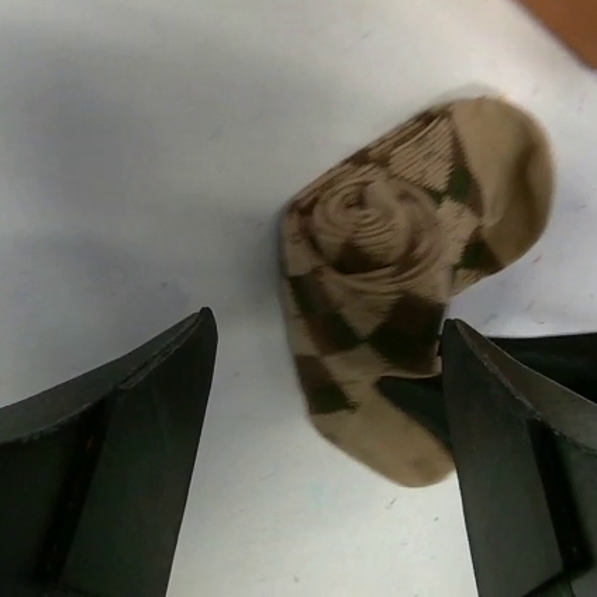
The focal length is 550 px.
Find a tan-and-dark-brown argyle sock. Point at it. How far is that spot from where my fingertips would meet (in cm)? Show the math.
Where the fingertips would meet: pixel (328, 328), depth ≈ 14.9 cm
Tan-and-dark-brown argyle sock: pixel (459, 199), depth ≈ 20.8 cm
Ahead = object depth - fingertip depth = 20.8 - 14.9 = 5.9 cm
Right of the fingertips ≈ 4.7 cm
Down from the fingertips ≈ -4.2 cm
Distance = √(ahead² + right² + down²) = √(5.9² + 4.7² + (-4.2)²) = 8.6 cm
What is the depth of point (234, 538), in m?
0.225
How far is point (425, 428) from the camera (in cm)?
19.0
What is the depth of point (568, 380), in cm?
17.0
